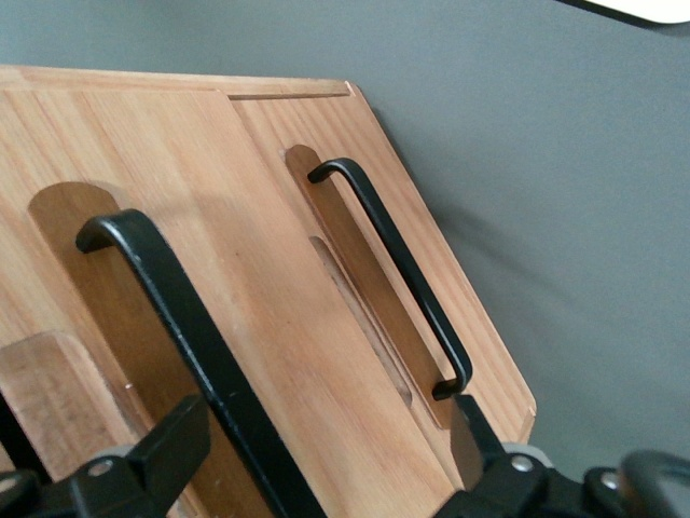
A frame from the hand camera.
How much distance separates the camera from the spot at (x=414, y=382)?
about 261mm
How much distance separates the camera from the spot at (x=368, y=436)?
about 212mm
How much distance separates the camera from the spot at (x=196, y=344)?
about 125mm
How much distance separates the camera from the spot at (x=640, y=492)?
about 84mm
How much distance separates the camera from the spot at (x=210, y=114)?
about 220mm
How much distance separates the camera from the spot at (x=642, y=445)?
about 342mm
